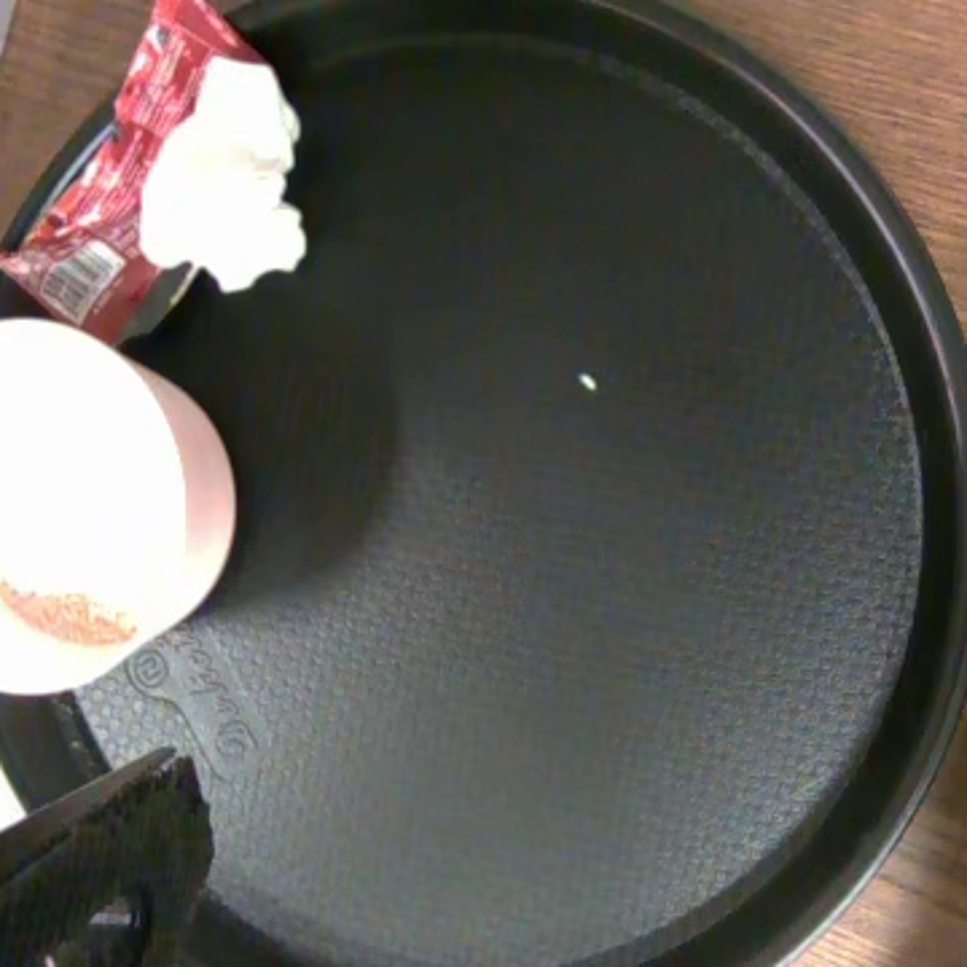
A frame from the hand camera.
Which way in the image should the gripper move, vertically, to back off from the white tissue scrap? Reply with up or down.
Down.

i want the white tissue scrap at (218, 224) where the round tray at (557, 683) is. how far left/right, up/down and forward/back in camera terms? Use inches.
Right 4.4 inches; down 6.0 inches; forward 0.3 inches.

